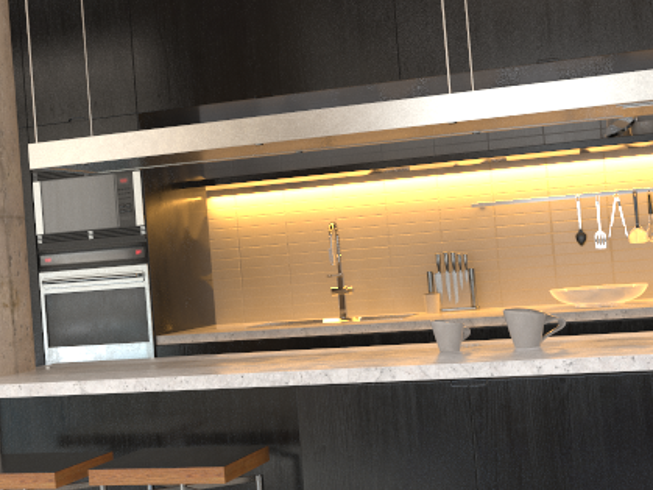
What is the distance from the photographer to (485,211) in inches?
316

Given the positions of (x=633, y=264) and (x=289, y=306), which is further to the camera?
(x=289, y=306)

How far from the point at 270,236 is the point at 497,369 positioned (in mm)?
4225

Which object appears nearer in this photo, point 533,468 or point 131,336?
point 533,468

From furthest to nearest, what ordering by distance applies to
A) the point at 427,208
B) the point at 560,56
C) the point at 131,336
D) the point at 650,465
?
the point at 427,208 > the point at 131,336 > the point at 560,56 > the point at 650,465

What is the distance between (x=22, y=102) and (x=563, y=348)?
4.11 m

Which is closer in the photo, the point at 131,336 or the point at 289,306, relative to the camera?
the point at 131,336

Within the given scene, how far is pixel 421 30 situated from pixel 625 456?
134 inches

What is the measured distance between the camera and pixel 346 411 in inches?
172

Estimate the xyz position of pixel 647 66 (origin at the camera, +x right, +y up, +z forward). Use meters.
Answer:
(1.66, 0.93, 7.48)

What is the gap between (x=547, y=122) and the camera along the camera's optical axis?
4.85 meters

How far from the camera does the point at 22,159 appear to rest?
7.67 metres

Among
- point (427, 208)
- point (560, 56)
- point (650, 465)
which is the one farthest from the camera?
point (427, 208)

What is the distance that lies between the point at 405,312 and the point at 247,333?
118 cm

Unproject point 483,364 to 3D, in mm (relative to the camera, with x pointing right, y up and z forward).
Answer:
(468, -359, 4256)

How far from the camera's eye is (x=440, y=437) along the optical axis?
4.29 meters

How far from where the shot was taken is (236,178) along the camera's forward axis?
7990 mm

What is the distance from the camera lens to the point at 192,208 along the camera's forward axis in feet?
26.9

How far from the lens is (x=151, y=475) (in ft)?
13.8

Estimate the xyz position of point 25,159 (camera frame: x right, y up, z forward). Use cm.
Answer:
(-169, 48, 767)

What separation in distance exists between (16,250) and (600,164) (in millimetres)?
3785

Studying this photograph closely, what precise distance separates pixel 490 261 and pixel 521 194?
1.37 feet

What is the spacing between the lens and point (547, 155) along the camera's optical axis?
7818 mm
